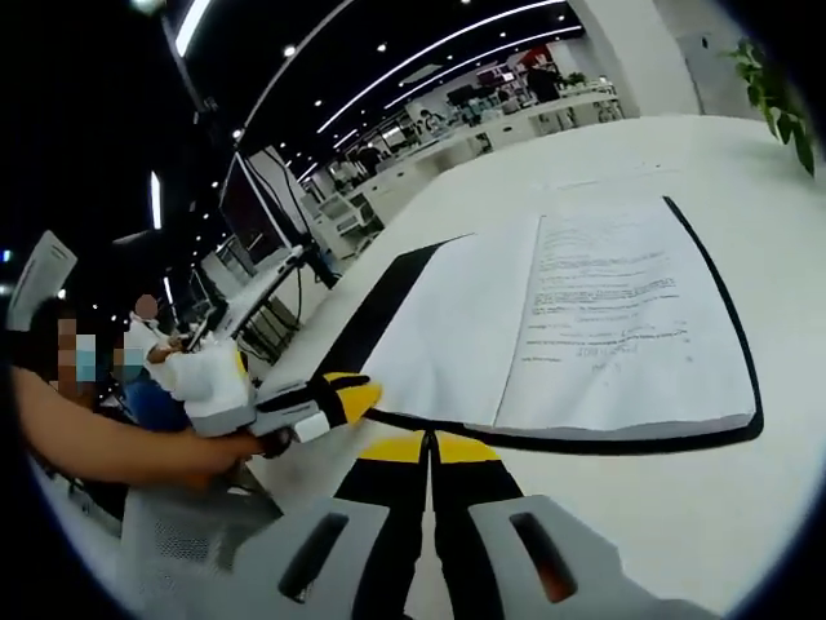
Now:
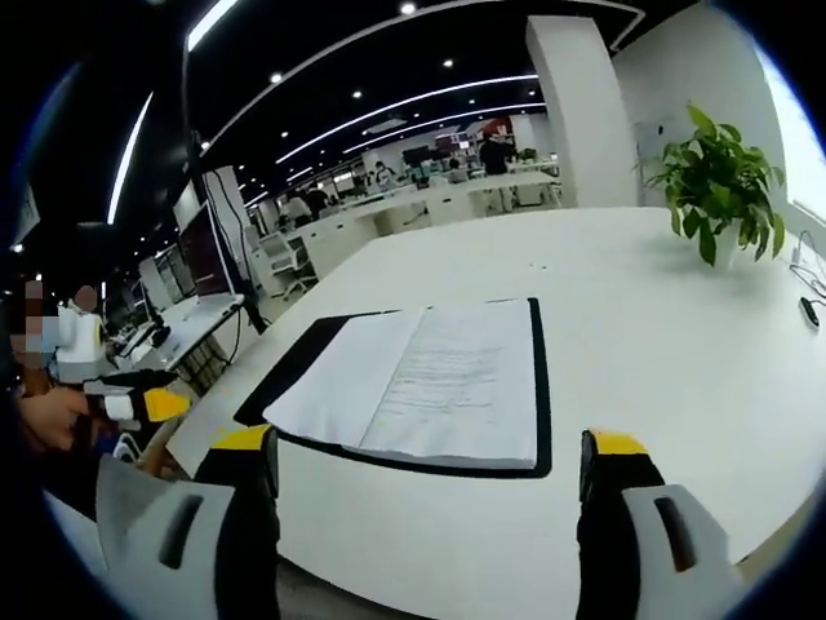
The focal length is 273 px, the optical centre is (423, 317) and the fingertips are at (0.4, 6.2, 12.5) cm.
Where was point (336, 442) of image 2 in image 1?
[452, 419]
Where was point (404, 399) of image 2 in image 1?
[556, 337]
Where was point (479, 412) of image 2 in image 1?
[670, 345]
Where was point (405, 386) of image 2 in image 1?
[552, 317]
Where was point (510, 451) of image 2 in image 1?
[734, 403]
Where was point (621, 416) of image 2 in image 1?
out of view
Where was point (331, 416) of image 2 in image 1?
[440, 378]
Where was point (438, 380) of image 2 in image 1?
[595, 302]
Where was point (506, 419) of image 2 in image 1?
[709, 351]
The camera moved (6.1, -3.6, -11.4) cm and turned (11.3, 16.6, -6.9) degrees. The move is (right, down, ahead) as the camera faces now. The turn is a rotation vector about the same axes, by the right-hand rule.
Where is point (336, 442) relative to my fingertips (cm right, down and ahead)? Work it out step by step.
Same point in image 1: (452, 419)
Lens distortion: too large to triangulate
Depth ~ 28.6 cm
Right of the camera ~ -10.3 cm
Down from the camera ~ 14.7 cm
Offset = (right, down, depth) - fingertips = (-10.3, 14.7, 28.6) - (0.4, 6.2, 12.5) = (-10.7, 8.5, 16.1) cm
Between the fingers? no
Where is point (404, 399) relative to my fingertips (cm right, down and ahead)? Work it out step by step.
Same point in image 1: (556, 337)
Lens distortion: too large to triangulate
Depth ~ 31.8 cm
Right of the camera ~ -2.3 cm
Down from the camera ~ 9.9 cm
Offset = (right, down, depth) - fingertips = (-2.3, 9.9, 31.8) - (0.4, 6.2, 12.5) = (-2.7, 3.7, 19.3) cm
Between the fingers? no
